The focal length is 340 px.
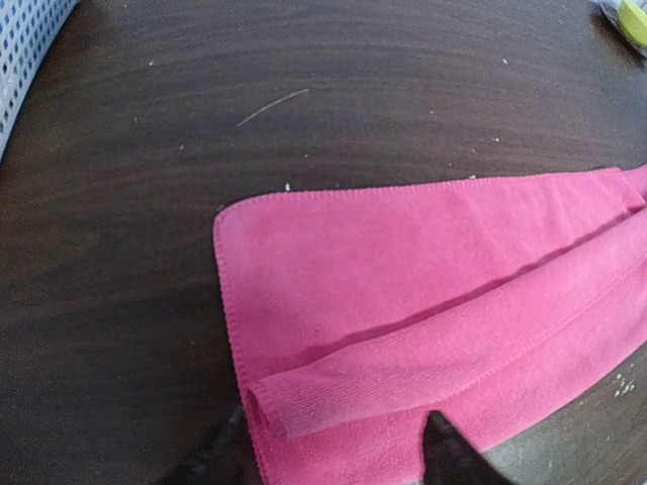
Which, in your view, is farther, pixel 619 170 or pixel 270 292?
pixel 619 170

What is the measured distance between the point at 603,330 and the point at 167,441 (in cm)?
29.3

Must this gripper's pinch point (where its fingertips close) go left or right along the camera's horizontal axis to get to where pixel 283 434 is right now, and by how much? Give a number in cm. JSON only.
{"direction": "left", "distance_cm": 2.4}

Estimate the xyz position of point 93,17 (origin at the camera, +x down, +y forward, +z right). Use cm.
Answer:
(-22.3, 21.4, -22.6)

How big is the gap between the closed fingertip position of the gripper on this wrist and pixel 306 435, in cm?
6.3

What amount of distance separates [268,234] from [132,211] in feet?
0.268

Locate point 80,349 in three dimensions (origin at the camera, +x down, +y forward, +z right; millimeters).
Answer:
(52, 145, -136)

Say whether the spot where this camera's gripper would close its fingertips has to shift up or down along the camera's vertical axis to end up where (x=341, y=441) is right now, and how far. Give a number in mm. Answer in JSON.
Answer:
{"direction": "down", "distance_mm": 38}

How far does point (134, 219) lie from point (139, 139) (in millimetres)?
56

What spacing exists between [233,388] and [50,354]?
111mm

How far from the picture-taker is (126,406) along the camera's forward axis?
0.464ft

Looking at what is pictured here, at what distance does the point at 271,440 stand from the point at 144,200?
0.146 meters

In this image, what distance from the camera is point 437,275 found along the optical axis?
18.5 cm

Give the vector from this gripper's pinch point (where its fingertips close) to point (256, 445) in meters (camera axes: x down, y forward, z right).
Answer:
(0.040, 0.051, -0.038)

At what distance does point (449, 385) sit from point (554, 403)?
8.9 centimetres

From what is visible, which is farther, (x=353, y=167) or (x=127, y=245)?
(x=353, y=167)

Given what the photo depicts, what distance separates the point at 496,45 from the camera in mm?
268

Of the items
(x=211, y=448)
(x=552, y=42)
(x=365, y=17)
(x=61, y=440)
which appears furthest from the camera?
(x=552, y=42)

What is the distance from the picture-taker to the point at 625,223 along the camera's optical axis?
0.223 m

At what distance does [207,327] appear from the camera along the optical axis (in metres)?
0.160

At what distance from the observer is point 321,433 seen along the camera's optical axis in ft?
0.481

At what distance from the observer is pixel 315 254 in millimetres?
178

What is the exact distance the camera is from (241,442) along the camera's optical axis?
0.278 feet

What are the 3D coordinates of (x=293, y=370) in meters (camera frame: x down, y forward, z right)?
(0.057, 0.158, -0.019)

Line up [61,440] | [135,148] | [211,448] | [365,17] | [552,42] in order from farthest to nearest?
[552,42], [365,17], [135,148], [61,440], [211,448]

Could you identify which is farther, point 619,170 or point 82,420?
point 619,170

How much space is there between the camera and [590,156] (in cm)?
24.6
